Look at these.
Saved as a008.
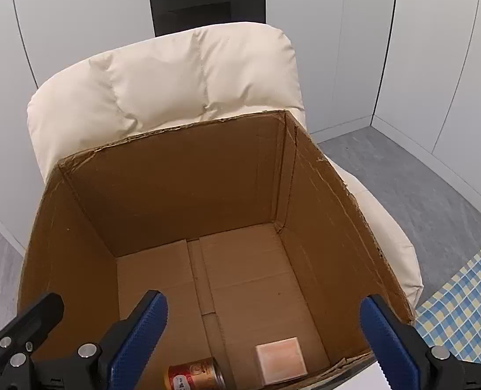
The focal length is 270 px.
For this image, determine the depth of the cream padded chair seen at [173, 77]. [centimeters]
44.5
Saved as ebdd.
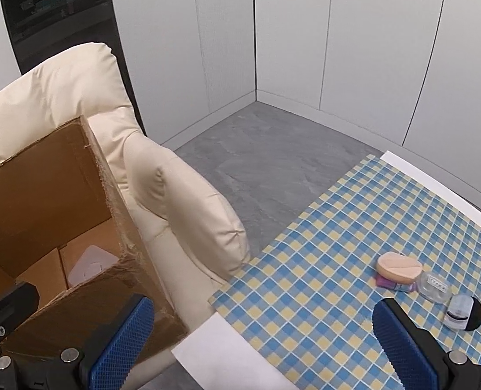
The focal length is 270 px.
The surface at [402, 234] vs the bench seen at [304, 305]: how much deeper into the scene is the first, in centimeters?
5.7
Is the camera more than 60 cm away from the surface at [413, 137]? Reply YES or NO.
YES.
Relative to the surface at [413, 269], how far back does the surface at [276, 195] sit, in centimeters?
78.4
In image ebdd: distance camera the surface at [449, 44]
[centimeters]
68.2
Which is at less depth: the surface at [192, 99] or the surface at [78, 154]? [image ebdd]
surface at [78, 154]
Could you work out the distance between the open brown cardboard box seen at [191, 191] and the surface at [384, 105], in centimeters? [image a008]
138.5
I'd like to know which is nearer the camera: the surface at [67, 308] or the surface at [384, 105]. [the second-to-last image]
surface at [67, 308]
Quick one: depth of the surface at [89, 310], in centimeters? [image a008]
27.8
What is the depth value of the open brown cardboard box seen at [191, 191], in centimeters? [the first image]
37.0
